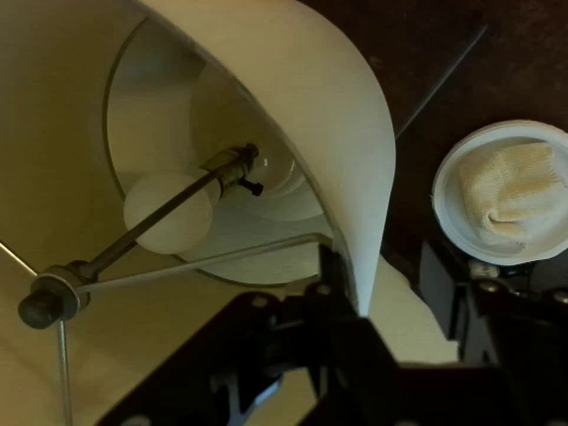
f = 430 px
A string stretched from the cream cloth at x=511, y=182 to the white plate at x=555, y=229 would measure 5.0 in.
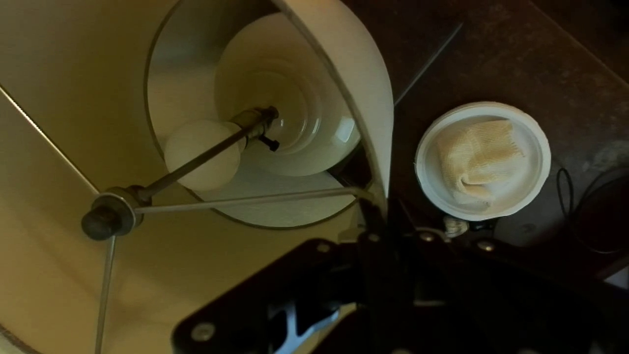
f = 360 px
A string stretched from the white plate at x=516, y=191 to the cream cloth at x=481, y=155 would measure 4.7 in.
